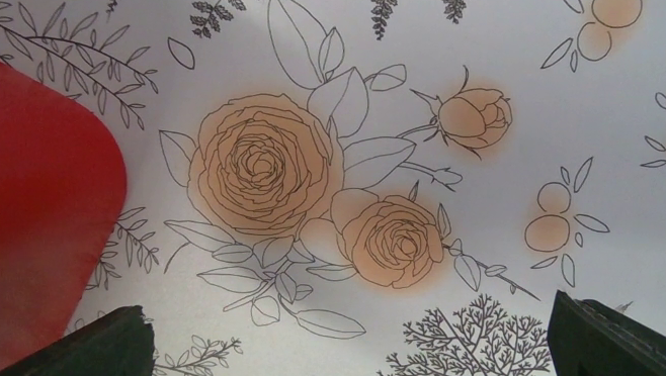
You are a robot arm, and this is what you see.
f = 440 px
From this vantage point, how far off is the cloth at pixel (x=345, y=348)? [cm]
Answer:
Approximately 12.9 cm.
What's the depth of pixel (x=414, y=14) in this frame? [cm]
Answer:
It's 10.7 cm away.
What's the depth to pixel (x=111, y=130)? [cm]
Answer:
Its depth is about 11.6 cm.
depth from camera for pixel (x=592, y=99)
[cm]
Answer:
11.0 cm or so.
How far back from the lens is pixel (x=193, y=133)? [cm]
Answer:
About 11.5 cm.
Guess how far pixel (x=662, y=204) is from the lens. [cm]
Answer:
11.6 cm or so.
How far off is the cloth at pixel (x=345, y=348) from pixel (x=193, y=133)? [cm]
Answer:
~7.5 cm
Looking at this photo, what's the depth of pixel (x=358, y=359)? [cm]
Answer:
Roughly 12.9 cm from the viewpoint.
